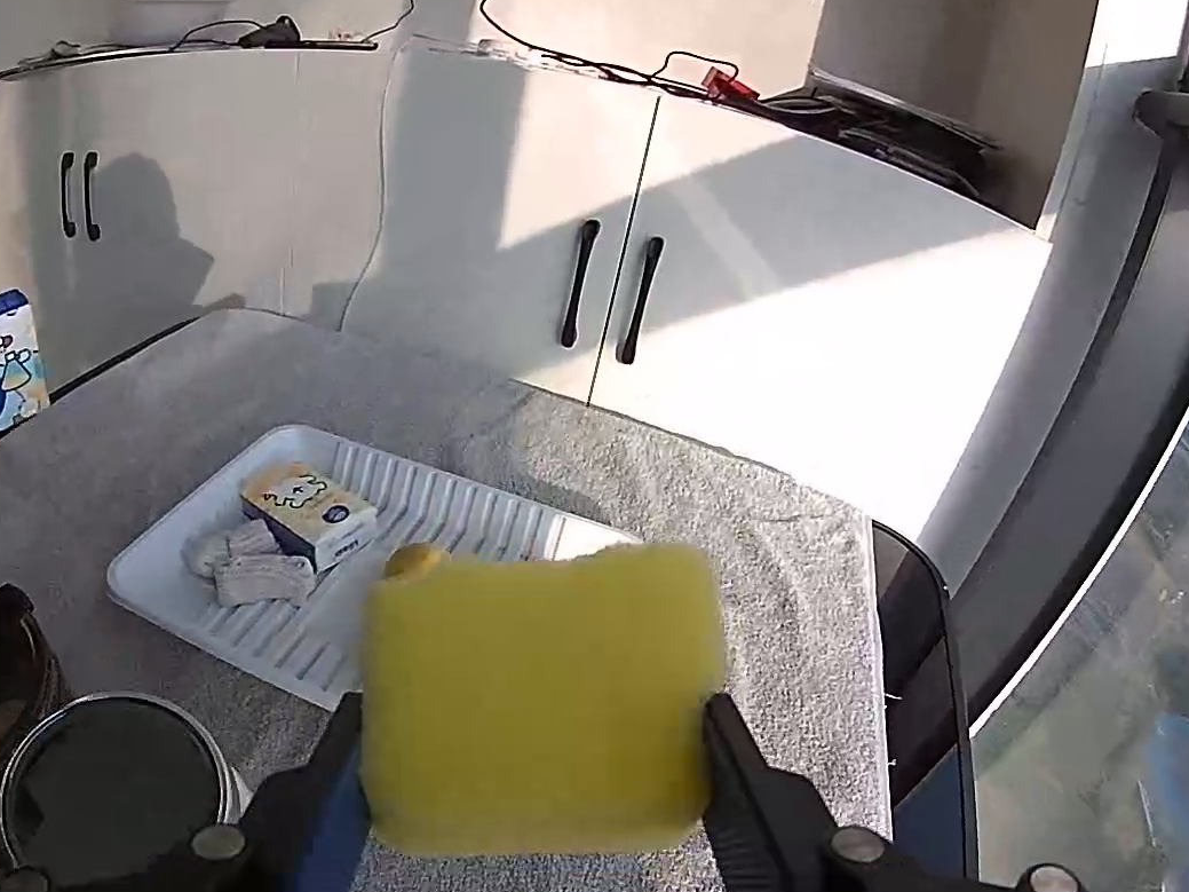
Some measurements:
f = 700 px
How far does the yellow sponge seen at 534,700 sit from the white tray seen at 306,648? 27.9 centimeters.
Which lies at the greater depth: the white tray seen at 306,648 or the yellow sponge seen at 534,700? The white tray.
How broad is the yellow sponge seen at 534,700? 5.8 centimeters.
